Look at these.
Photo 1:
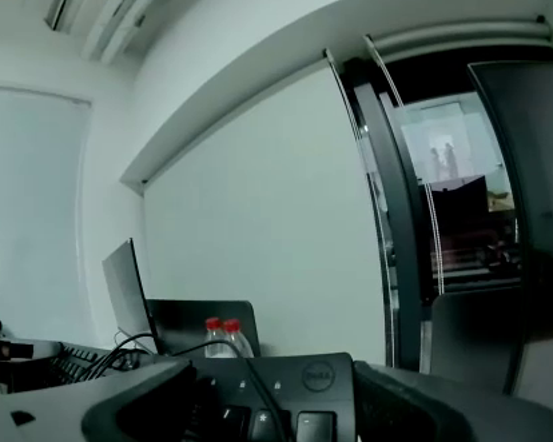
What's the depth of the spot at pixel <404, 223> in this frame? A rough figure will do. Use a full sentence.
Relative to the camera, the spot at pixel <404, 223> sits at a depth of 51 cm.
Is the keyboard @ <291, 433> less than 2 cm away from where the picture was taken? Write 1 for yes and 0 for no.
0
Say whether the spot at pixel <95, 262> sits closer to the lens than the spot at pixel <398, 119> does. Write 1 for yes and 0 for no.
0
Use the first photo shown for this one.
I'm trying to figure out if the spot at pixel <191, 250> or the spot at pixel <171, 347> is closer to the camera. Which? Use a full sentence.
The spot at pixel <191, 250> and the spot at pixel <171, 347> differ in depth, and the closer of them is the spot at pixel <171, 347>.
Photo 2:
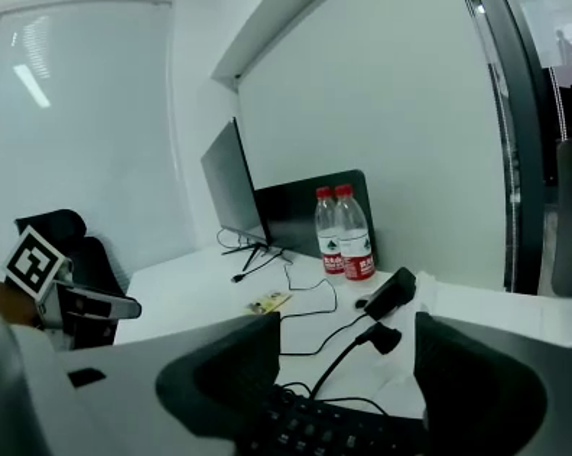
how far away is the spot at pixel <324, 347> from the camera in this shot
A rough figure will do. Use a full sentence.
From where the picture was taken, the spot at pixel <324, 347> is about 31 cm away.
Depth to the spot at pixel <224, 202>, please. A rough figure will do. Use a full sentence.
The distance from the camera to the spot at pixel <224, 202> is 89 cm.
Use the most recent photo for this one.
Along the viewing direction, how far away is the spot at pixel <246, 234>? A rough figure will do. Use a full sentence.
Relative to the camera, the spot at pixel <246, 234> sits at a depth of 79 cm.
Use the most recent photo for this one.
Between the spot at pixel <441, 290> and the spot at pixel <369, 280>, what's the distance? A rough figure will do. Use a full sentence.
A straight line from the spot at pixel <441, 290> to the spot at pixel <369, 280> would be 14 cm long.
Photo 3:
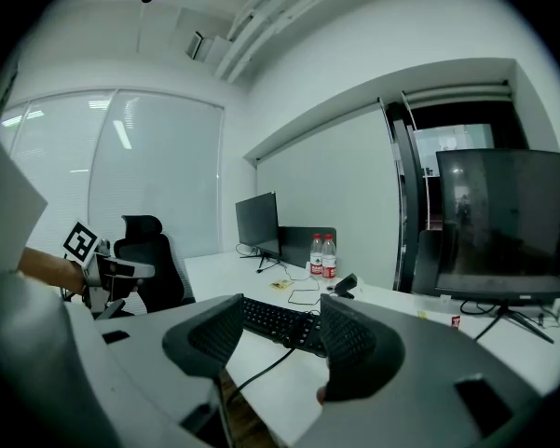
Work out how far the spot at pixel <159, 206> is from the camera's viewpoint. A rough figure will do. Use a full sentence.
The distance between the lens and the spot at pixel <159, 206> is 93 cm.
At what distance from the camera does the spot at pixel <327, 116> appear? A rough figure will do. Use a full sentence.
Along the camera's viewing axis, the spot at pixel <327, 116> is 78 cm out.
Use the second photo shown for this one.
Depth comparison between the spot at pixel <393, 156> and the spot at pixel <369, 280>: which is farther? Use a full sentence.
Of the spot at pixel <393, 156> and the spot at pixel <369, 280>, the more remote from the camera is the spot at pixel <393, 156>.
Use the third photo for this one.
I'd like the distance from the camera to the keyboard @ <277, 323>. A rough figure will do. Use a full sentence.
The range from the camera to the keyboard @ <277, 323> is 32 cm.
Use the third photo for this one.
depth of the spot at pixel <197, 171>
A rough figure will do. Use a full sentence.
From where the picture was taken, the spot at pixel <197, 171> is about 113 cm away.
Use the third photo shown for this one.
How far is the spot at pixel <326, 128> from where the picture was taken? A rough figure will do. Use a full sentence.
The spot at pixel <326, 128> appears at a camera distance of 83 cm.
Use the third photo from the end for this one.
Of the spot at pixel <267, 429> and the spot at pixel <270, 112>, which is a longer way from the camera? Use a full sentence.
Between the spot at pixel <267, 429> and the spot at pixel <270, 112>, the more distant from the lens is the spot at pixel <270, 112>.
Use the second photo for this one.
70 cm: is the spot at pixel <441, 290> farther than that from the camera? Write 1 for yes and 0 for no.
0
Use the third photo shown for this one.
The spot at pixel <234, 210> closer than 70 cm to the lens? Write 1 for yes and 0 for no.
0
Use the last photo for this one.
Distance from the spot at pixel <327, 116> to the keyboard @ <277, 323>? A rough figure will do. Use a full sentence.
The vector from the keyboard @ <277, 323> to the spot at pixel <327, 116> has a length of 113 cm.
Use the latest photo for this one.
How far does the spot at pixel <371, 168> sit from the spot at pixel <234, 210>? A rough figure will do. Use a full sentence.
Going straight from the spot at pixel <234, 210> to the spot at pixel <371, 168> covers 119 cm.
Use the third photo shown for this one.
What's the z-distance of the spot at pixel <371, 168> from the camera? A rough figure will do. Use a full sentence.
The spot at pixel <371, 168> is at a depth of 65 cm.
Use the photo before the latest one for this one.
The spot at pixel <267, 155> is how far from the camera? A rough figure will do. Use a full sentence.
The picture puts the spot at pixel <267, 155> at a depth of 109 cm.
